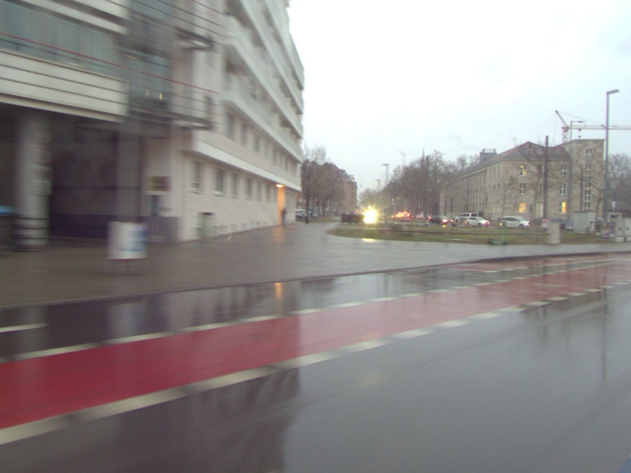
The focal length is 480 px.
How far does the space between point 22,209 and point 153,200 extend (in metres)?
6.43

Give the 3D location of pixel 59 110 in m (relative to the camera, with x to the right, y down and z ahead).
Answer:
(-8.09, -3.83, 14.29)

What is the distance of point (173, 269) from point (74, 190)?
38.3 ft

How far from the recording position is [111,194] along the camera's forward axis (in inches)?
802

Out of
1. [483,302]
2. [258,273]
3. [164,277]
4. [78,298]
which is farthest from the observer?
[258,273]

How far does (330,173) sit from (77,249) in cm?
6442

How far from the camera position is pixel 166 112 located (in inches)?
705

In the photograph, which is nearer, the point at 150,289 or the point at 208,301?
the point at 150,289

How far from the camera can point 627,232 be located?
104 ft

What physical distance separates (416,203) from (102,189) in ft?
177

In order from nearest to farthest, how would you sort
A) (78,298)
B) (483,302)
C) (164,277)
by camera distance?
1. (78,298)
2. (483,302)
3. (164,277)

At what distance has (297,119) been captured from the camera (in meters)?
49.7

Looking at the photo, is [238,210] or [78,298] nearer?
[78,298]

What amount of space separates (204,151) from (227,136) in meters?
4.32

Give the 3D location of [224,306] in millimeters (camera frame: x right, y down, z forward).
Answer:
(-5237, 3839, 27263)

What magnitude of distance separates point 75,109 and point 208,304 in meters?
12.1

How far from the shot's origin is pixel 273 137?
3699 centimetres

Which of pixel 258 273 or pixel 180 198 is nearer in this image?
pixel 258 273

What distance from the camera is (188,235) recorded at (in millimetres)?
21159

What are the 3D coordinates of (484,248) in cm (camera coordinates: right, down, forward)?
(723, 48, 2190)

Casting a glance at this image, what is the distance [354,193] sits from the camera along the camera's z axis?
7587 centimetres

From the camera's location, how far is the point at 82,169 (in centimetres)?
2061

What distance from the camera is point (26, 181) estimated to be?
13998mm
